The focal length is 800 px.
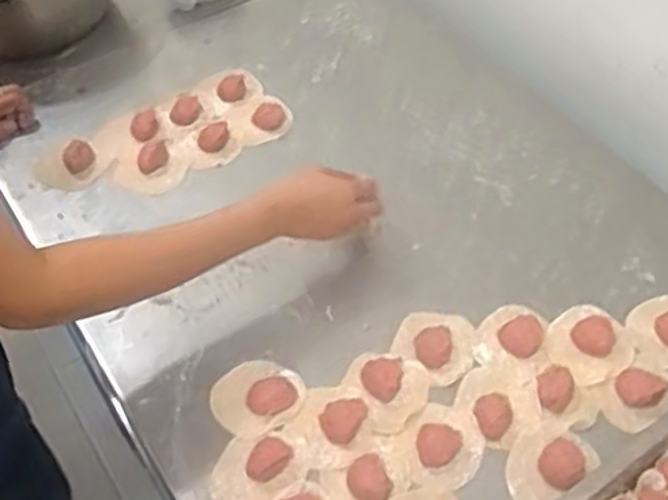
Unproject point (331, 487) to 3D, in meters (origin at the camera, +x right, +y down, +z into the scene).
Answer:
(-0.002, 0.200, 0.694)

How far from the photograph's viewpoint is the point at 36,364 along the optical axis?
170.5cm

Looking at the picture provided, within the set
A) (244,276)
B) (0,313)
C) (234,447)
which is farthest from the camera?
(244,276)

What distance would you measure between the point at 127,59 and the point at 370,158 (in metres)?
0.381

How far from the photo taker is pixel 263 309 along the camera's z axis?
2.691 feet

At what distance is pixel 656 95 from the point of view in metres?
0.932

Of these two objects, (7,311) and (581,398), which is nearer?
(7,311)

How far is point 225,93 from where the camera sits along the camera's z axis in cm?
102.0

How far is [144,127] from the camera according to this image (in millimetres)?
982

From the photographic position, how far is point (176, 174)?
94.0 cm

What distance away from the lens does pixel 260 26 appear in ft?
3.699

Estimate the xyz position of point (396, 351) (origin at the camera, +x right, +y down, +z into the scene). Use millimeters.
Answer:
(60, 96, 772)

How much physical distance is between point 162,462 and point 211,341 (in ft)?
0.439

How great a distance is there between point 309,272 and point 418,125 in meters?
0.261

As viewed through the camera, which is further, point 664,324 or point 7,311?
point 664,324

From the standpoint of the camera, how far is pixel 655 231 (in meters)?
0.863

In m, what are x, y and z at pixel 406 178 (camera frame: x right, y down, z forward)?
(0.084, -0.083, 0.929)

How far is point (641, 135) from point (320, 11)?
1.582 ft

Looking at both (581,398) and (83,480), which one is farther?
(83,480)

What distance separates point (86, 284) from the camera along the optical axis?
673 mm

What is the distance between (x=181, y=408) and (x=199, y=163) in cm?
31.5

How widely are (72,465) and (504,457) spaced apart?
115.6cm

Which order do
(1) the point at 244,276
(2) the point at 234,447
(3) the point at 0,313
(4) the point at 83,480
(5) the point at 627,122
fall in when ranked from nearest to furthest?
(3) the point at 0,313
(2) the point at 234,447
(1) the point at 244,276
(5) the point at 627,122
(4) the point at 83,480
